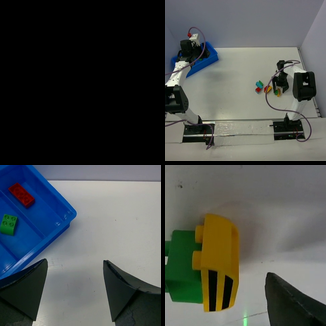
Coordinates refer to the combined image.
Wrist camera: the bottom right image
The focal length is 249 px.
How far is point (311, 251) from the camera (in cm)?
14.9
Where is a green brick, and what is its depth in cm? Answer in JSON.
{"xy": [181, 267], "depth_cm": 12.7}
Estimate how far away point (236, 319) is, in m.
0.276
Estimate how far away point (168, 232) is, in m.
0.140
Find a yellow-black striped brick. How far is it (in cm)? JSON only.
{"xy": [218, 262], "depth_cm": 11.7}
